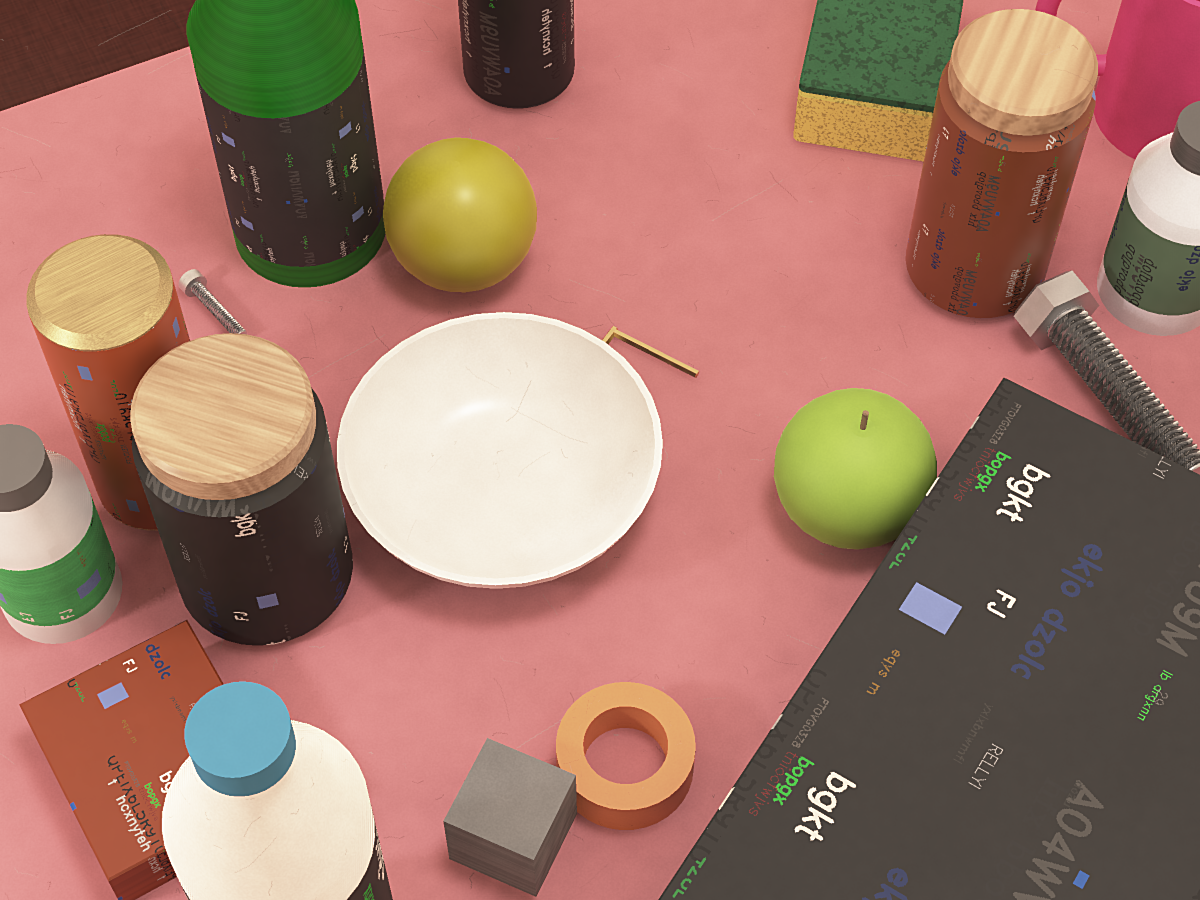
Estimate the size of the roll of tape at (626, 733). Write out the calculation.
Physical span ≈ 5.6 cm
Edges: (626, 682), (626, 829)
Span in the image = 829 - 682 = 147 px
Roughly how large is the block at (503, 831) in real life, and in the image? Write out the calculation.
Physical span ≈ 4.8 cm
Edges: (485, 874), (536, 758)
Span in the image = √((536 - 485)² + (874 - 758)²) = 127 px
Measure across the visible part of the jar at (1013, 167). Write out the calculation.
Physical span ≈ 6.1 cm
Edges: (927, 142), (1072, 184)
Span in the image = √((1072 - 927)² + (184 - 142)²) = 151 px
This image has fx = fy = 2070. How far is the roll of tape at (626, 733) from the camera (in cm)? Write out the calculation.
Distance = focal length · physical span / span in the image = 2070 · 5.6 / 147 = 78.9 cm
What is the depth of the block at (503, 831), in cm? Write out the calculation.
Distance = focal length · physical span / span in the image = 2070 · 4.8 / 127 = 78.2 cm
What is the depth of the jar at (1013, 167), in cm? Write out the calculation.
Distance = focal length · physical span / span in the image = 2070 · 6.1 / 151 = 83.6 cm
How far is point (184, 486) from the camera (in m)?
0.726
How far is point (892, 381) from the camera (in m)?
0.893
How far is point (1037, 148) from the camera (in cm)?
81.2
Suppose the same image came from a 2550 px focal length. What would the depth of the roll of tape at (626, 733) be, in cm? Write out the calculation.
Distance = focal length · physical span / span in the image = 2550 · 5.6 / 147 = 97.1 cm
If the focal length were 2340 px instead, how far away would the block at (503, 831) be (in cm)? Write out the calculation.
Distance = focal length · physical span / span in the image = 2340 · 4.8 / 127 = 88.4 cm
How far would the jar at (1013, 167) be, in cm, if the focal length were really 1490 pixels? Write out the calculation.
Distance = focal length · physical span / span in the image = 1490 · 6.1 / 151 = 60.2 cm
